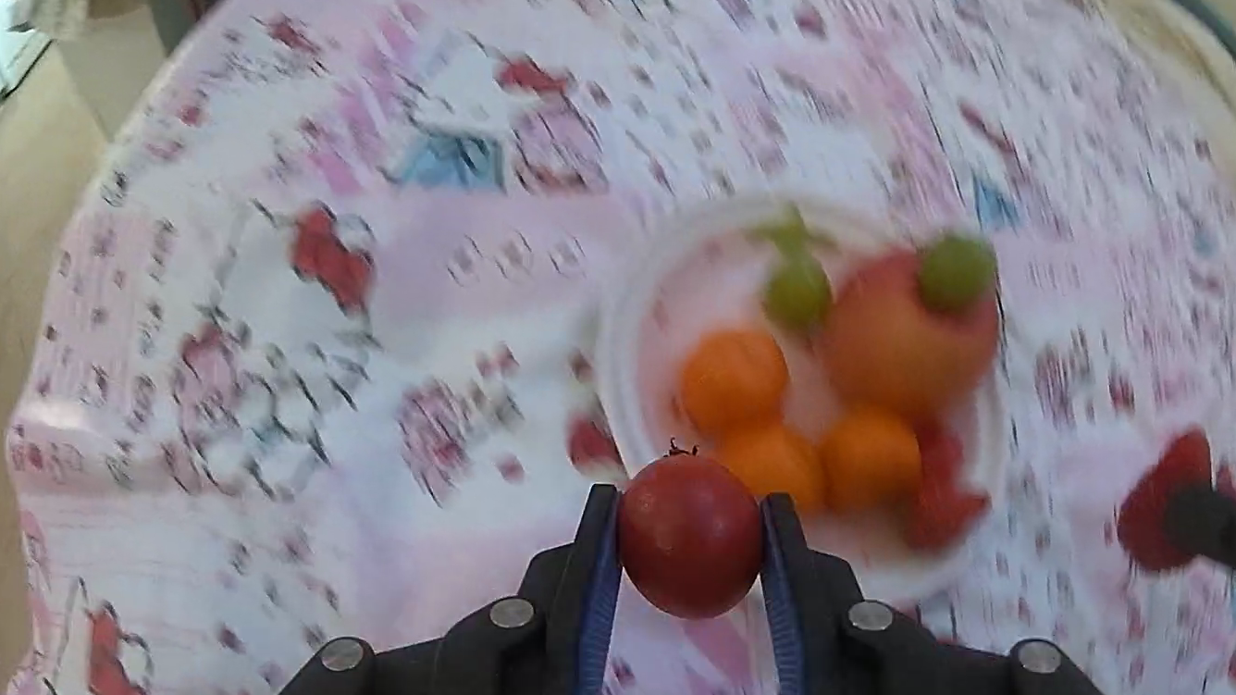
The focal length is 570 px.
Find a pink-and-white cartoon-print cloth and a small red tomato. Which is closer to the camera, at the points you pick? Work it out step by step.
Pink-and-white cartoon-print cloth: at (306, 409), depth ≈ 18.8 cm
Small red tomato: at (686, 518), depth ≈ 10.6 cm
Comparison: 10.6 < 18.8
Closer to the camera: small red tomato
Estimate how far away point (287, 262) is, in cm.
19.3
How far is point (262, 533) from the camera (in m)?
0.153
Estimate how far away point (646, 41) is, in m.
0.319
